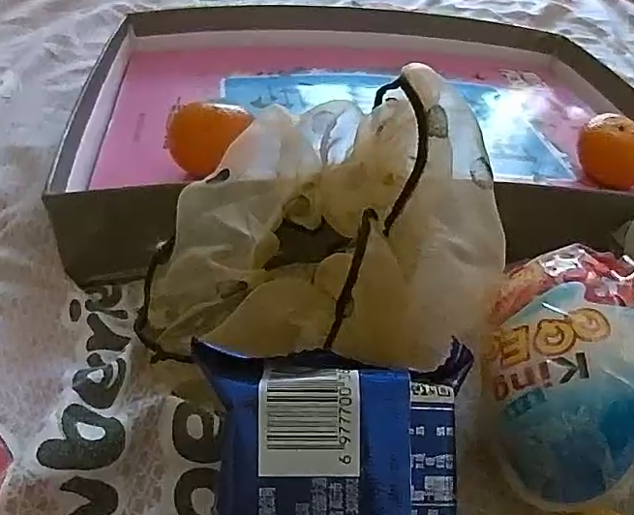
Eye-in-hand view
**Question:** Compute the depth of pixel 347,354 in camera coordinates.
**Answer:** 149 millimetres

**Question:** Let me check the distance from pixel 611,408 to pixel 513,99.
**Answer:** 276 millimetres

**Question:** Depth to pixel 611,408, please.
**Answer:** 119 millimetres

**Question:** So how far away from us is pixel 187,306 in this picture?
**Answer:** 164 millimetres

**Question:** So how far away from us is pixel 513,99 in this picture?
**Answer:** 354 millimetres

**Question:** Can you measure pixel 187,306 to pixel 347,354?
**Answer:** 48 millimetres

**Question:** I'd like the distance from the camera to pixel 202,189.
**Answer:** 169 millimetres

**Question:** What is the true 3D distance from pixel 433,288 to pixel 58,60?
**Answer:** 317 millimetres

